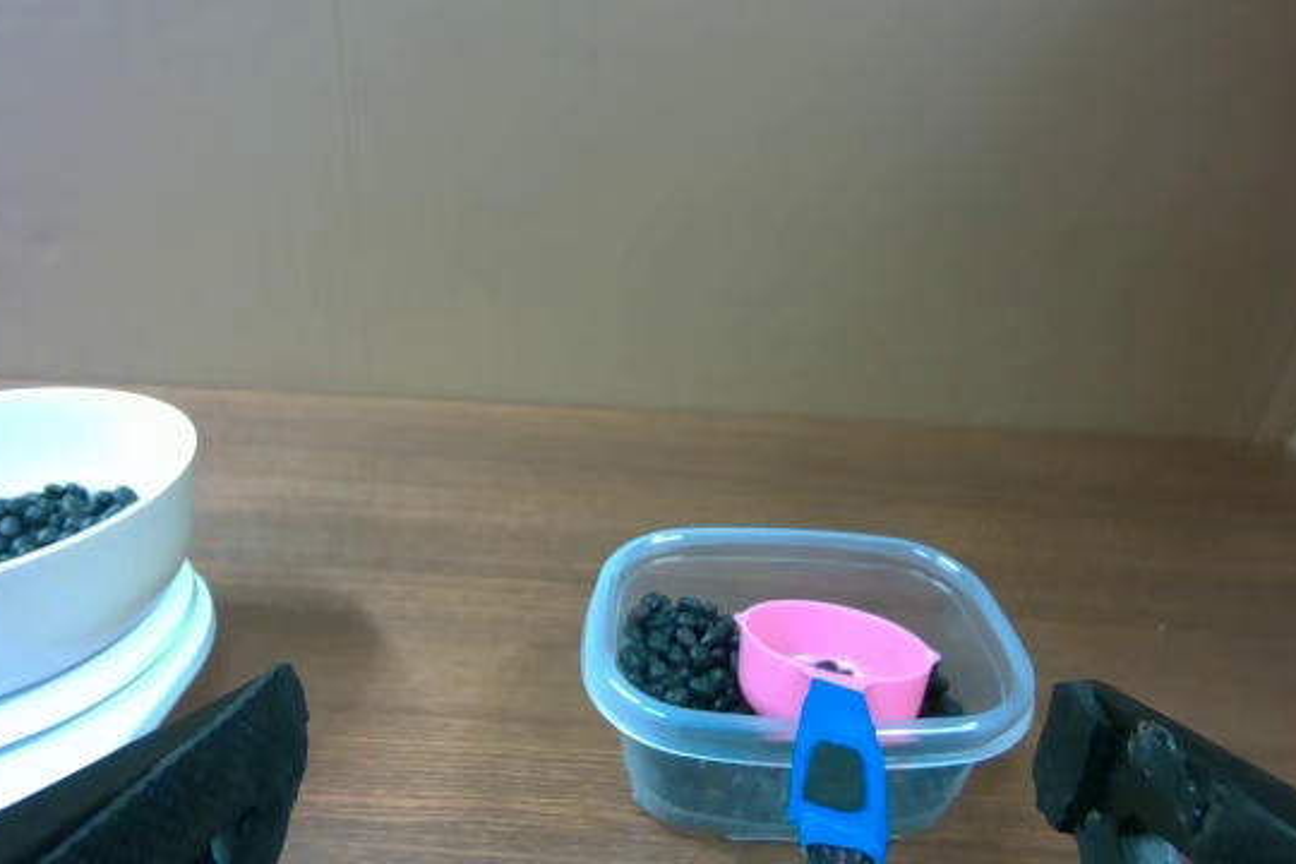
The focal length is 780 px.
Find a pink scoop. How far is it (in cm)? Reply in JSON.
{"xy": [802, 634], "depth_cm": 32.1}
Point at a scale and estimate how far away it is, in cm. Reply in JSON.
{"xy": [8, 745], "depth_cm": 27.1}
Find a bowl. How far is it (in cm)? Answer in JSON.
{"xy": [30, 613], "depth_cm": 25.5}
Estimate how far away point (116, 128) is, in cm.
54.0
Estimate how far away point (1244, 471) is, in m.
0.608
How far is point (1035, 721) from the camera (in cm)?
35.2
